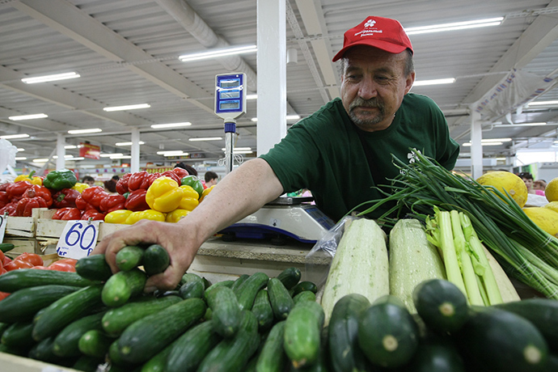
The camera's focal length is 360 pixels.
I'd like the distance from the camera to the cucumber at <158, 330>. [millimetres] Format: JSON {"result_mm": 433}
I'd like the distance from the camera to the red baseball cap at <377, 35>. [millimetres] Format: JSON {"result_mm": 833}
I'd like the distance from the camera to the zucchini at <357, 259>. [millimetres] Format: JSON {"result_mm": 567}
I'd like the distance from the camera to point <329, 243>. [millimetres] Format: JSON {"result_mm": 733}
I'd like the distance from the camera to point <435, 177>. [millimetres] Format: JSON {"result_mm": 704}
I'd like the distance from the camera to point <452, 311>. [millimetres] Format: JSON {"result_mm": 365}
